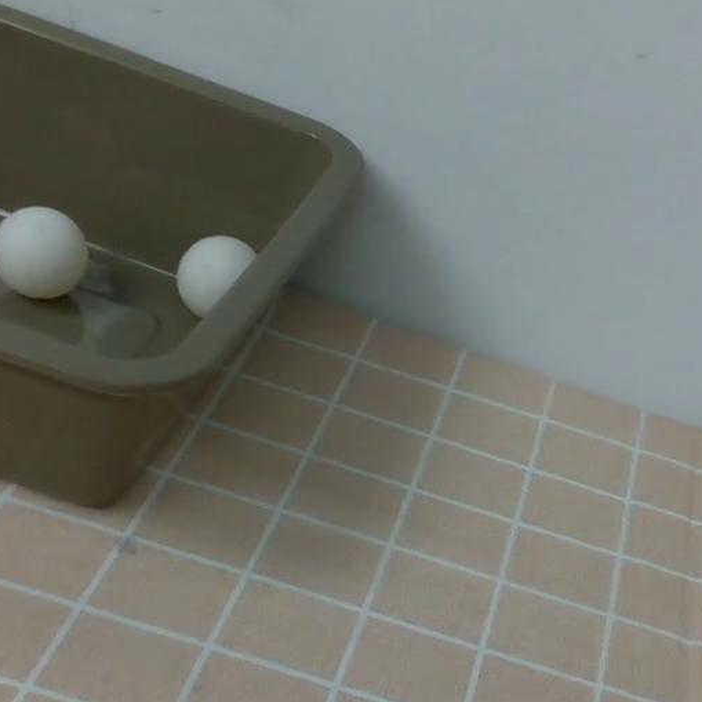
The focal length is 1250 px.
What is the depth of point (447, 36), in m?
0.547
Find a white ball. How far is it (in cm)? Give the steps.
Pixel: (42, 242)
Edge pixels: (7, 285), (72, 220)
Span in the image = √((72 − 7)² + (285 − 220)²) = 92 px
True span ≈ 4.0 cm
Depth = focal length × true span ÷ span in the image = 1250 × 4.0 ÷ 92 = 54.3 cm
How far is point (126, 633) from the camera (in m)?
0.446
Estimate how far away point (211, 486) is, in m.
0.514
